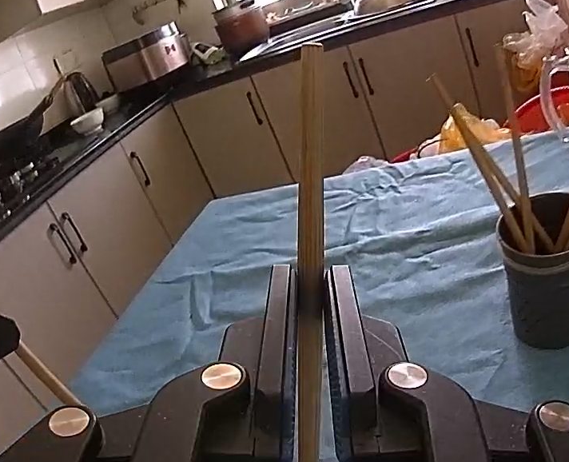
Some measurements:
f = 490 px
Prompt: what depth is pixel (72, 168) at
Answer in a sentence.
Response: I'd estimate 133 cm.

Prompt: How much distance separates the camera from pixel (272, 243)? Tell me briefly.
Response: Approximately 66 cm.

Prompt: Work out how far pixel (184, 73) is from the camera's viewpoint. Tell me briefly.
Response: Around 201 cm.

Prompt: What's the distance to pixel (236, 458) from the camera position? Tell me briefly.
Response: 7 cm from the camera.

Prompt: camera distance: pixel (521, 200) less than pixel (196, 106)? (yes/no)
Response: yes

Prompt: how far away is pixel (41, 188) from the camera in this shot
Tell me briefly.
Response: About 122 cm.

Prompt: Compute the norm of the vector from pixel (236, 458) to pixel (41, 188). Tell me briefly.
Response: Close to 133 cm.

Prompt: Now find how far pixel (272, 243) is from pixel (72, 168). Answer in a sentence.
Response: The distance is about 93 cm.

